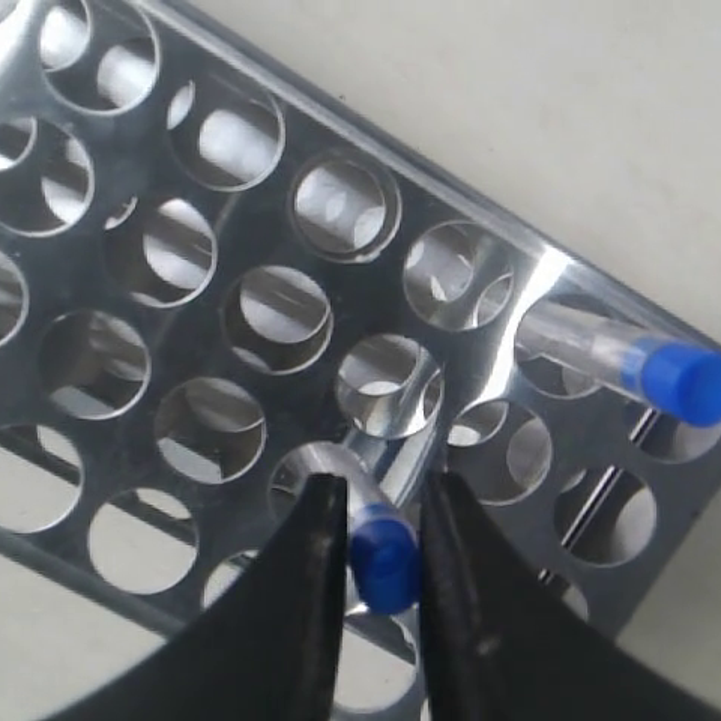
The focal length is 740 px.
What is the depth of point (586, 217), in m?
0.232
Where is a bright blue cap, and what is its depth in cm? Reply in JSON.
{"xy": [694, 383], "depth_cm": 11.4}
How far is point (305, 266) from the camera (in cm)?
14.3
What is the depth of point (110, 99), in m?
0.139
